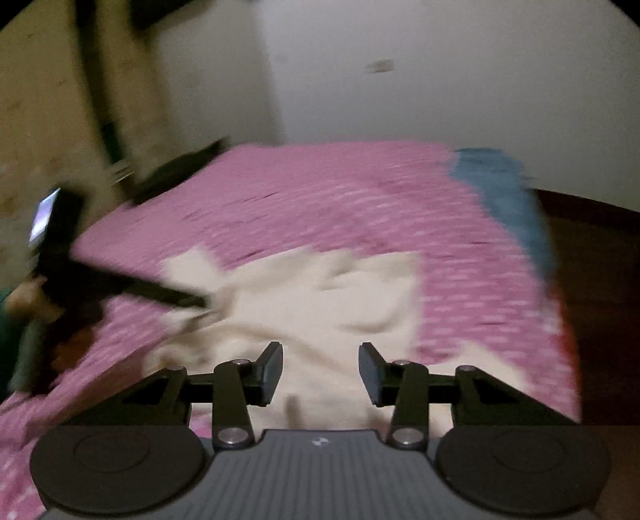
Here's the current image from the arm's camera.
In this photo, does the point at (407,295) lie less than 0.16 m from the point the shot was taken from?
Nope.

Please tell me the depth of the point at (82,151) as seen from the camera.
Somewhere near 1.45 m.

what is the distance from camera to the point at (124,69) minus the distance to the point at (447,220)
1.01 m behind.

